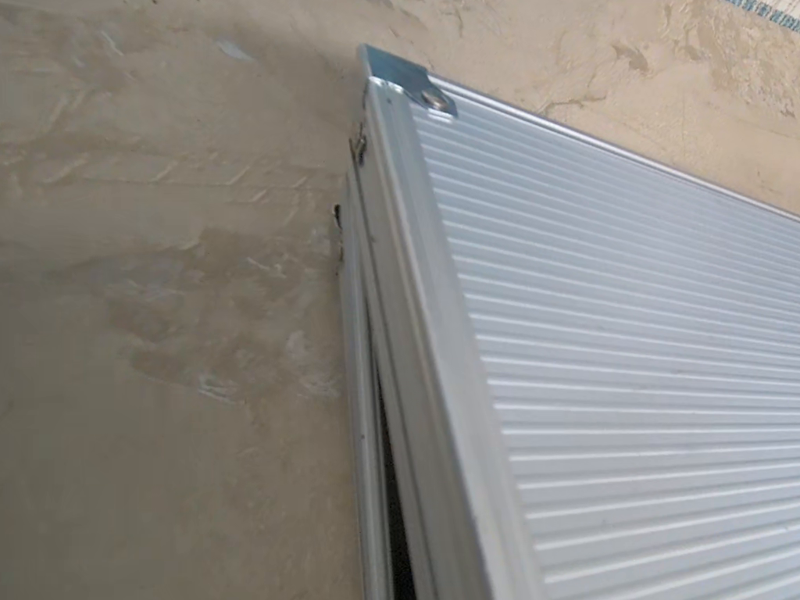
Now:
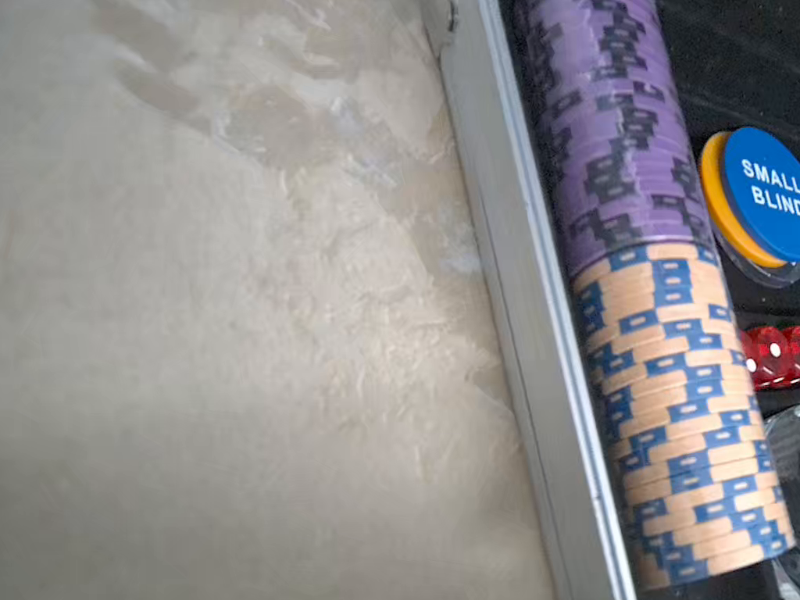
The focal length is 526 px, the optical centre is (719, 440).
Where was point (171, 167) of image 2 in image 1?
[160, 416]
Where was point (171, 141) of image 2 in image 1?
[160, 396]
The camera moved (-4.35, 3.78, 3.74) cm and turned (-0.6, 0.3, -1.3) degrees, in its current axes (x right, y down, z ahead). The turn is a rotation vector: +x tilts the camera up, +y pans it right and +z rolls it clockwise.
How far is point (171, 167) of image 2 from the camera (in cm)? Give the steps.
Same point in image 1: (160, 416)
Lens distortion: small, but non-square pixels can throw off triangulation
Depth ≈ 9.9 cm
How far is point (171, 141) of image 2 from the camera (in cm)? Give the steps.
Same point in image 1: (160, 396)
Lens distortion: small, but non-square pixels can throw off triangulation
Depth ≈ 9.9 cm
